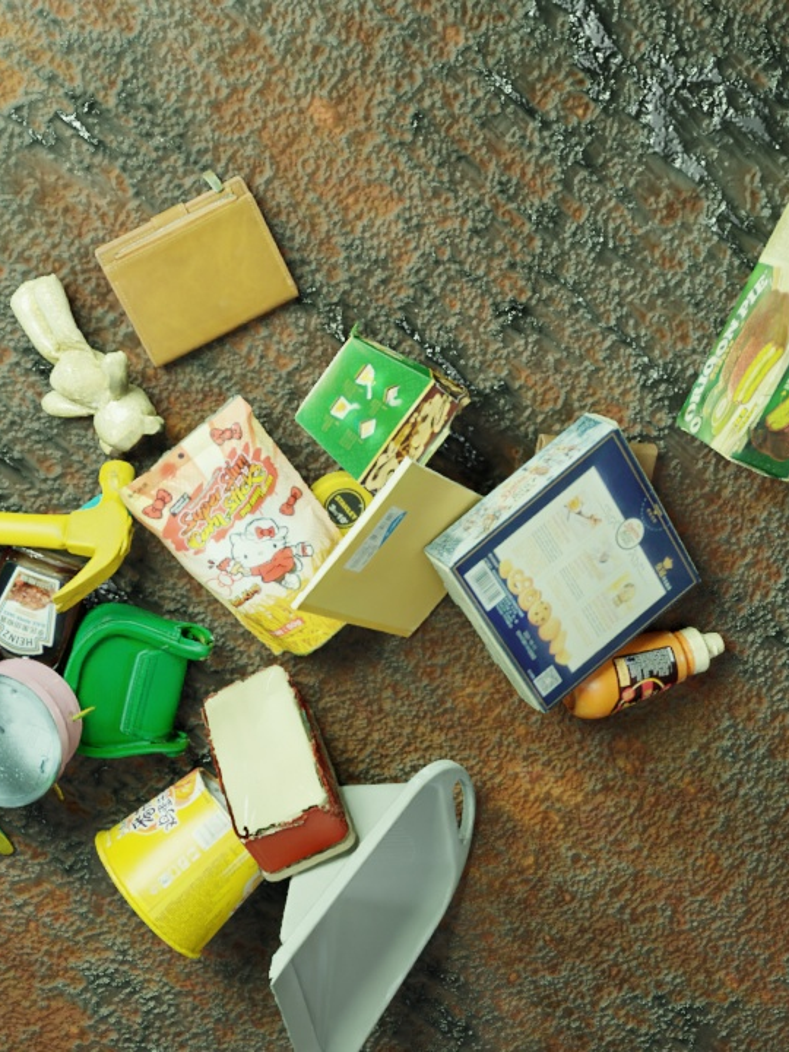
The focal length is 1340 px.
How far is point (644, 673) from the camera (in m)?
1.147
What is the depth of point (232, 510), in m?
1.054
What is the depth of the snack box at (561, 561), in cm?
110.6
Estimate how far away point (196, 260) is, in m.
1.034
